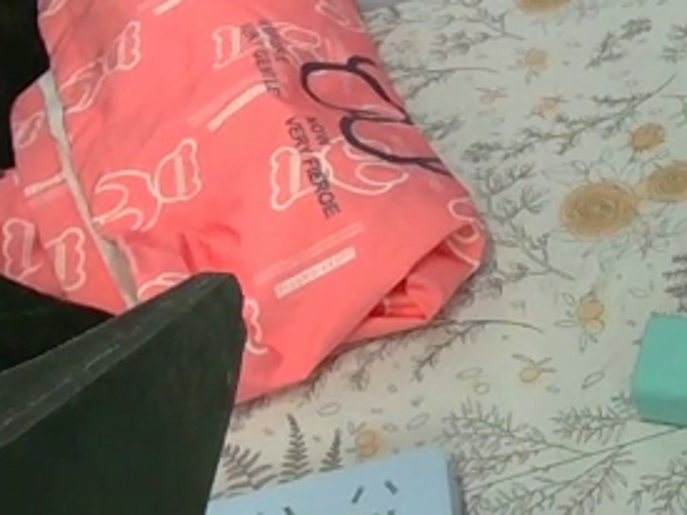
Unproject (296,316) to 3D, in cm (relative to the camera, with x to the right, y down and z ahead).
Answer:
(-1.9, 2.6, 51.0)

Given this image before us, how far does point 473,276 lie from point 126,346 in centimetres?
42.4

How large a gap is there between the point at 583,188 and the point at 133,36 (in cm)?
26.4

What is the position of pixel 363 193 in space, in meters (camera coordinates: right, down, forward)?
(0.011, -0.030, 0.514)

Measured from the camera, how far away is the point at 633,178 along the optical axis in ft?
1.781

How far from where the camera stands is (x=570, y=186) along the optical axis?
555mm

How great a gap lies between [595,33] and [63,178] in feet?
1.018

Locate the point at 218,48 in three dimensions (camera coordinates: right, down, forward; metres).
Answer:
(-0.063, -0.111, 0.586)

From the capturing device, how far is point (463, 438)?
0.476m

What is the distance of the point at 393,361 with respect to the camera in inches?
20.42

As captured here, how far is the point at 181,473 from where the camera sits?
0.135m

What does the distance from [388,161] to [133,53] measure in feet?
0.566

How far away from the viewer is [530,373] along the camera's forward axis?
0.485 meters

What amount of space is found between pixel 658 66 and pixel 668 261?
14.9cm

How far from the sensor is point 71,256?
57.8cm

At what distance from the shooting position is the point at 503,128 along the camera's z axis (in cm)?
60.4

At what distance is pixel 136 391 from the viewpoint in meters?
0.121
